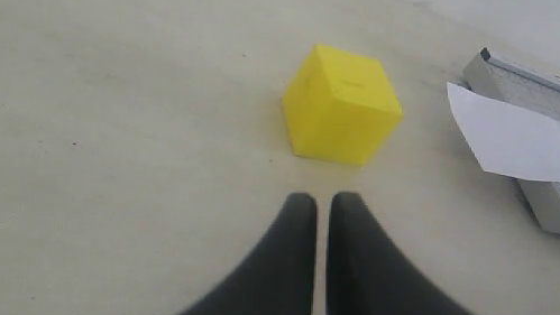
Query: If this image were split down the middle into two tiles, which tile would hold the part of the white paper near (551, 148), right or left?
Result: right
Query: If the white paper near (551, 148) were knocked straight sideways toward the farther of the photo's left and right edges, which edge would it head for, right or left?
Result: left
